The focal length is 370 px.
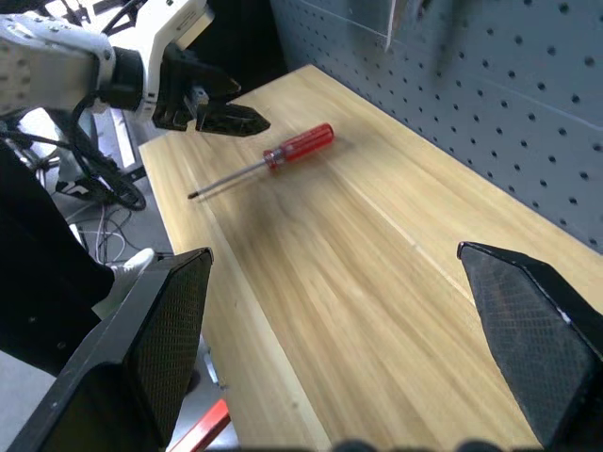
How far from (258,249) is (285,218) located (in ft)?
0.139

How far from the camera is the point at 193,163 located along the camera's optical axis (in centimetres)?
47.7

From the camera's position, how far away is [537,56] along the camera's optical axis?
24.7cm

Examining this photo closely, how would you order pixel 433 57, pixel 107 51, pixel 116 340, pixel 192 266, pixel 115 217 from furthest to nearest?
pixel 115 217
pixel 433 57
pixel 107 51
pixel 192 266
pixel 116 340

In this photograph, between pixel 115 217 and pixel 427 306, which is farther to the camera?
pixel 115 217

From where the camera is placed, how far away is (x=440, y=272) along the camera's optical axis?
0.985ft

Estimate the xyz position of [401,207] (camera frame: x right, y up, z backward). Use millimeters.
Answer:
(97, 18, -349)

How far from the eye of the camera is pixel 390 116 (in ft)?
1.470

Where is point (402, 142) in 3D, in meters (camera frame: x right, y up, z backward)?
(0.116, 0.094, -0.411)

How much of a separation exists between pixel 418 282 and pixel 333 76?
0.357m

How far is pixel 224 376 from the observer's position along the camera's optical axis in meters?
0.286

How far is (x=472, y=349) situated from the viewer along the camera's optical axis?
25.7 cm

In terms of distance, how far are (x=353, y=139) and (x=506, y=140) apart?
170 mm

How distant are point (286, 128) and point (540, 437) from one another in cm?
44.7

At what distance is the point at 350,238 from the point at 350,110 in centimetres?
20.9

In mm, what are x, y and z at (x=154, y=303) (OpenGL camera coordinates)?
(-27, -15, -70)

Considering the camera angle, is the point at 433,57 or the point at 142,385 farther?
the point at 433,57

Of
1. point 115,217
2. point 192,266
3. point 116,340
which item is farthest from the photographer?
point 115,217

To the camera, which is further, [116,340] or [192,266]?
[192,266]

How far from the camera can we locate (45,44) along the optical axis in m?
0.252

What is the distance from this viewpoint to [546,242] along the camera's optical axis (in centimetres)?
29.6

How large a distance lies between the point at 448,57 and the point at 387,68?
0.098 m

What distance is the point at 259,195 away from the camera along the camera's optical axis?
1.342ft
